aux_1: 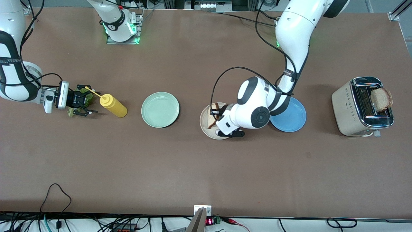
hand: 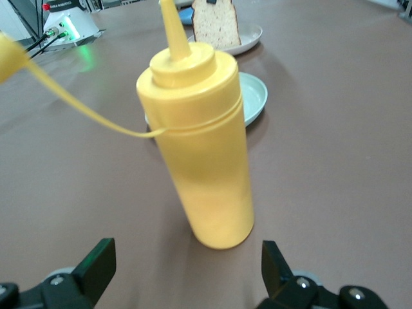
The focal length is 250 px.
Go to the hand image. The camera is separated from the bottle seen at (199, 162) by 15 centimeters.
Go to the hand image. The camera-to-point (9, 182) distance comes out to 38 centimeters.
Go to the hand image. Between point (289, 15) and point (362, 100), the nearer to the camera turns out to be point (362, 100).
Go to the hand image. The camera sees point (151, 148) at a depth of 37 centimeters.
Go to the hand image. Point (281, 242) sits 23 centimeters from the camera.
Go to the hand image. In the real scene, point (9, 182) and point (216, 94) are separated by 40 centimeters, point to point.
